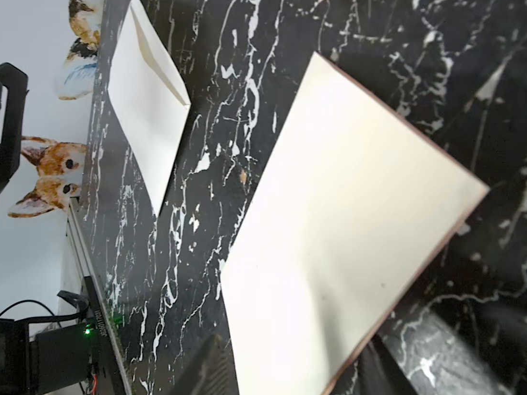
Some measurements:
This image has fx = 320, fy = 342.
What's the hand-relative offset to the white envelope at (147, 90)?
Left: 141 millimetres, up: 9 millimetres, forward: 243 millimetres

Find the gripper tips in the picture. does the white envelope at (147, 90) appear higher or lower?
Higher

